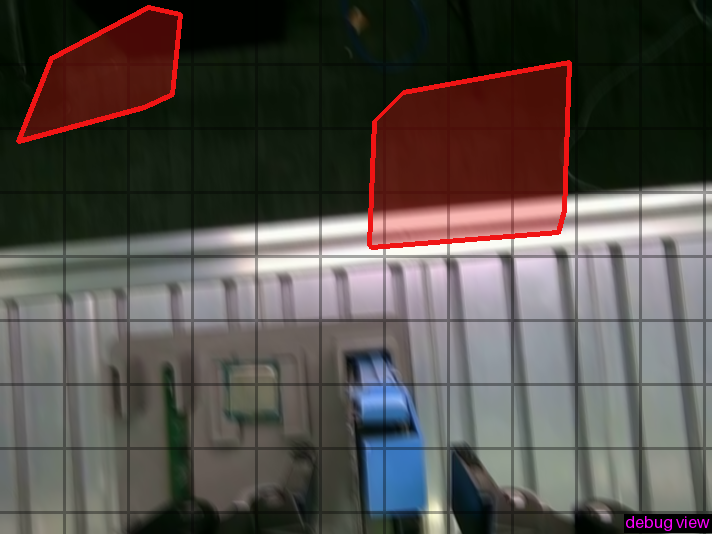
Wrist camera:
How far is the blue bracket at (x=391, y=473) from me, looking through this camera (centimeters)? Its depth is about 15.3 cm.
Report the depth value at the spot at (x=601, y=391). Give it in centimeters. Somewhere near 30.9 cm.
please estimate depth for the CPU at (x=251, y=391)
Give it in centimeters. Its depth is about 28.9 cm.
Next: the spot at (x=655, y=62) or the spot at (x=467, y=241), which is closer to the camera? Looks like the spot at (x=467, y=241).
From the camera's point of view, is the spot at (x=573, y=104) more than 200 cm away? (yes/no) no
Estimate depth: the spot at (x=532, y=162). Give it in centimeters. That's 115.5 cm.
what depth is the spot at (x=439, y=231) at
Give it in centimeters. Roughly 31.5 cm from the viewpoint.
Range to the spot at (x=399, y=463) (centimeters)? That's 15.3 cm.
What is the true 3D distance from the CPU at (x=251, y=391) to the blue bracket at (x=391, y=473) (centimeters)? 15.9 cm or so.
